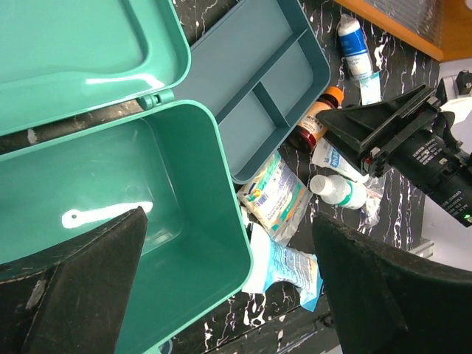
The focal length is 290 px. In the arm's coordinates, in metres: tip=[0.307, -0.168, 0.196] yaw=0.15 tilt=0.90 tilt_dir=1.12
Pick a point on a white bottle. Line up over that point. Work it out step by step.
White bottle: pixel (336, 191)
Spot straight below the gripper: (129, 173)
Error right in the picture ≈ 0.285 m
Error up in the picture ≈ -0.044 m
Picture right, in the arm's axes = (cos(yaw), sin(yaw)) = (cos(0.15), sin(0.15)) = (0.989, 0.149)
Picture up, in the arm's axes = (-sin(yaw), cos(yaw)) = (-0.149, 0.989)
Move = error right * picture right + error up * picture up = 0.285 * (0.989, 0.149) + (-0.044) * (-0.149, 0.989) = (0.288, -0.001) m
Target = tip + move = (0.307, -0.168) + (0.288, -0.001) = (0.595, -0.169) m
Length of the move = sqrt(0.288^2 + (-0.001)^2) = 0.288 m
Lined up before the move (within 0.02 m)? 0.288 >= 0.02, so no
